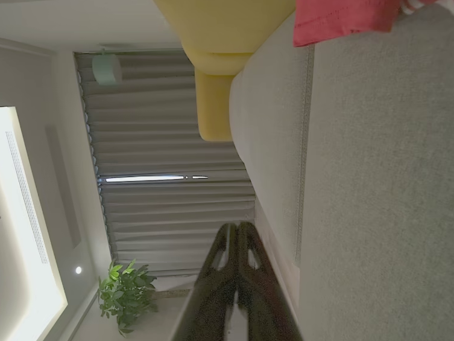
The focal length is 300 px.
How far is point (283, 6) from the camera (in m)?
0.621
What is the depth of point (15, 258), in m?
2.836
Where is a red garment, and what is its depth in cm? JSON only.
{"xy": [334, 14], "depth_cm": 19.9}
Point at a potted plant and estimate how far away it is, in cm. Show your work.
Pixel: (125, 291)
Endpoints: (125, 268), (130, 332)
Size in the image = sqrt((130 - 125)^2 + (332 - 268)^2) = 64 px
Physical size ≈ 71.9 cm
Distance from the camera = focal length * physical size / size in the image = 300 * 71.9 / 64 = 337.0 cm
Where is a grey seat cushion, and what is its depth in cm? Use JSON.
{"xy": [272, 83], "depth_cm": 65.9}
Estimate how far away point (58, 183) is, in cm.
335.1
